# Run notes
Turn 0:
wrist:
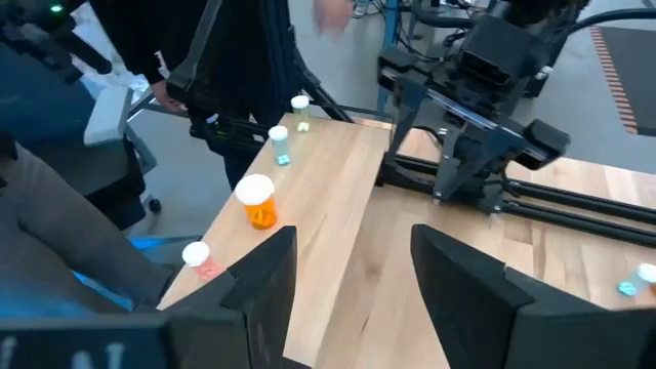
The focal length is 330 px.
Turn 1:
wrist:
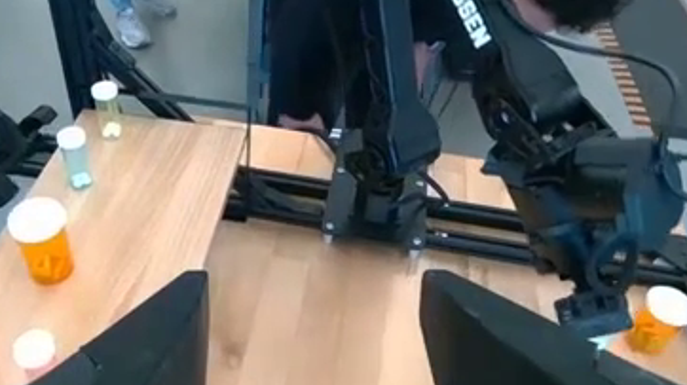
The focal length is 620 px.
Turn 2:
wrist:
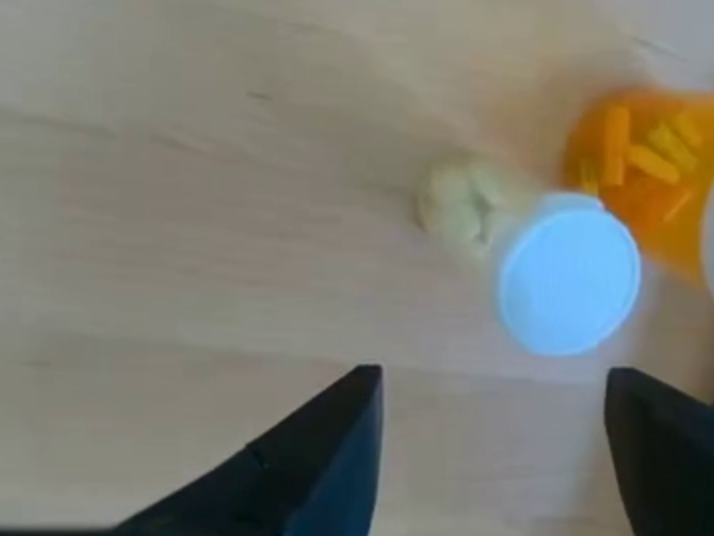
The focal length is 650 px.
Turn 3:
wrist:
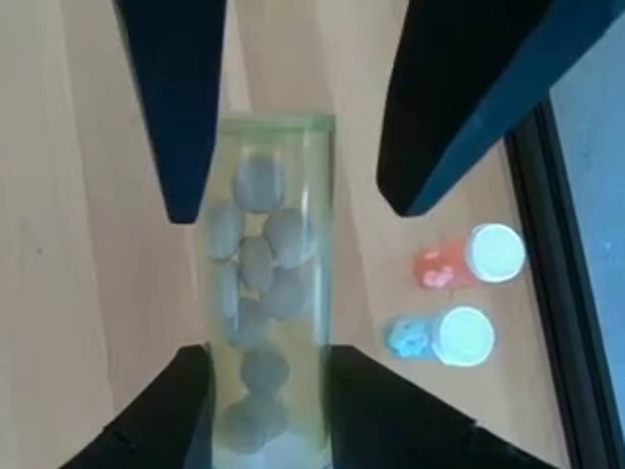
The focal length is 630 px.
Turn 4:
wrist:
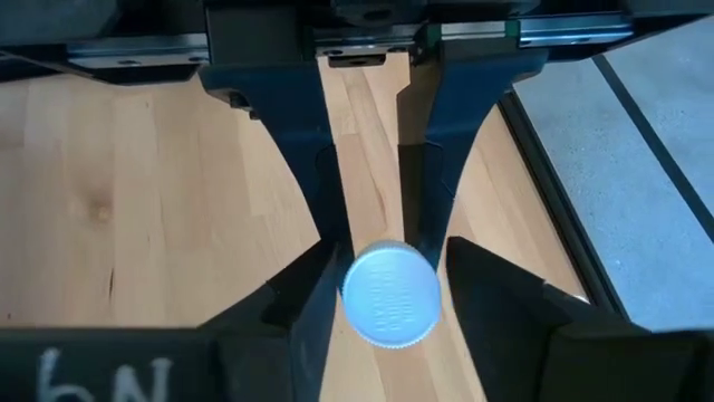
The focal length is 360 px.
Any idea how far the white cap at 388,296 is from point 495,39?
0.07 m
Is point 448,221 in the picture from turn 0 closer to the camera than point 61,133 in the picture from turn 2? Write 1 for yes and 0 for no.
0
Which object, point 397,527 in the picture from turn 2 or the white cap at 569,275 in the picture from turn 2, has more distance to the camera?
Point 397,527 in the picture from turn 2
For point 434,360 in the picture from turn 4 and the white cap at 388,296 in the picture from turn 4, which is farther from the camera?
Point 434,360 in the picture from turn 4
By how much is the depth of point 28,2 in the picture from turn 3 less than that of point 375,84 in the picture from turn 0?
1.98 m
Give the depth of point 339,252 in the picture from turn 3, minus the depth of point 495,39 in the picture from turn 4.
0.25 m
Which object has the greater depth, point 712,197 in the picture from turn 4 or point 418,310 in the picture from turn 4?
Point 712,197 in the picture from turn 4
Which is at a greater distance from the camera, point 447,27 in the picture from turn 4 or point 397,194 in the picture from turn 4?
Point 397,194 in the picture from turn 4
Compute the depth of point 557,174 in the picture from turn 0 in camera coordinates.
0.68 m
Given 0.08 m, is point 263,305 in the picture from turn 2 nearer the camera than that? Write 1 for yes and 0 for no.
0
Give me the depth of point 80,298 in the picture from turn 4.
0.35 m
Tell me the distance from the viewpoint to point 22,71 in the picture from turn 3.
0.31 m
